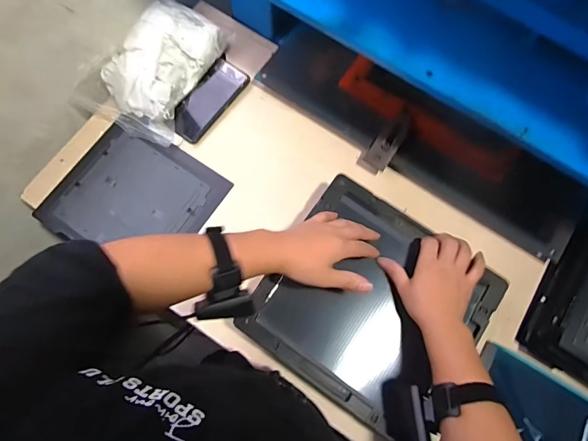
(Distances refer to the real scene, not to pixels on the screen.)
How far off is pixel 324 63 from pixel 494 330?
51.5 cm

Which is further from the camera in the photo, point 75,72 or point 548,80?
point 75,72

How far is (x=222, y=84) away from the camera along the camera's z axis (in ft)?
2.281

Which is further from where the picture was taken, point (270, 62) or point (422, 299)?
point (270, 62)

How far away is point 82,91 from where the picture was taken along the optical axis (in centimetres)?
66.1

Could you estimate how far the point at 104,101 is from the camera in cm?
69.6

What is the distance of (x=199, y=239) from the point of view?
16.52 inches

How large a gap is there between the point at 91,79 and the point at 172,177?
0.699 feet

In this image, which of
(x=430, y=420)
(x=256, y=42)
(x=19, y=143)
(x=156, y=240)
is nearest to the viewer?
(x=156, y=240)

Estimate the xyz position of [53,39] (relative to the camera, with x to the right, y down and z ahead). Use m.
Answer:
(-0.346, -0.260, 0.573)

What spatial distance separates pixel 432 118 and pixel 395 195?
0.136m

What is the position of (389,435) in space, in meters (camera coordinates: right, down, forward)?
(0.124, 0.280, 0.518)

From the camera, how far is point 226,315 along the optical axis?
1.505ft

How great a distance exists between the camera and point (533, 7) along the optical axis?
0.448 meters

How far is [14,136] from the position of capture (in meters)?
0.608

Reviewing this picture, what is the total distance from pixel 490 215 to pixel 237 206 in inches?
16.15

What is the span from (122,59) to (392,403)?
647mm

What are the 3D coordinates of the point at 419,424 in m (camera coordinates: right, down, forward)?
(0.144, 0.235, 0.458)

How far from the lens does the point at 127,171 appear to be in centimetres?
65.0

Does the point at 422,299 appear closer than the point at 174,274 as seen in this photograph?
No

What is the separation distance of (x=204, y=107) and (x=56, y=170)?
261mm

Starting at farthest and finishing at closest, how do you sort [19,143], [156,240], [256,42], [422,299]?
[256,42] → [19,143] → [422,299] → [156,240]

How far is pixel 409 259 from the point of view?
0.552 metres
